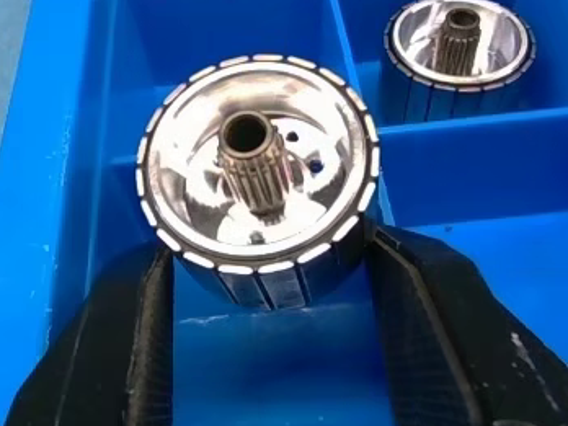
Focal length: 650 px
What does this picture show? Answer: Two dark gripper fingers are around a shiny, cup-shaped metal part with a splined central shaft, above a blue divided bin that holds another similar part.
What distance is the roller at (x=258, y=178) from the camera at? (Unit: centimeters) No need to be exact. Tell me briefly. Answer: About 10 centimetres.
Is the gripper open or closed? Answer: It is closed on a round metal part.
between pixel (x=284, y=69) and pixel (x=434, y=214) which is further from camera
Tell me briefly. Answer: Pixel (x=434, y=214) is further.
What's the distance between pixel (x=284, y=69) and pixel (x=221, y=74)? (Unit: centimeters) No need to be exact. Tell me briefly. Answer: About 1 centimetre, straight-line.
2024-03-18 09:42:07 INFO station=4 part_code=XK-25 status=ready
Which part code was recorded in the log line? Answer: XK-25
